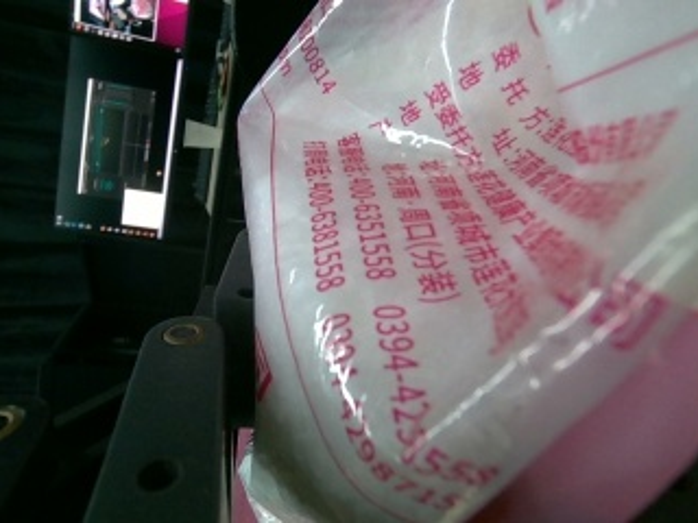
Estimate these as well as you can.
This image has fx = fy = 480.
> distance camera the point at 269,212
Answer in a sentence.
I'd estimate 0.3 ft.
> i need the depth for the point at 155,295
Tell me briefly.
About 9.1 ft.
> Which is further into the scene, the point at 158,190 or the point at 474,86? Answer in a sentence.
The point at 158,190 is further.
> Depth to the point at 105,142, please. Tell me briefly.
Estimated at 7.6 ft.
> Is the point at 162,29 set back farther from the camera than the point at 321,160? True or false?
true
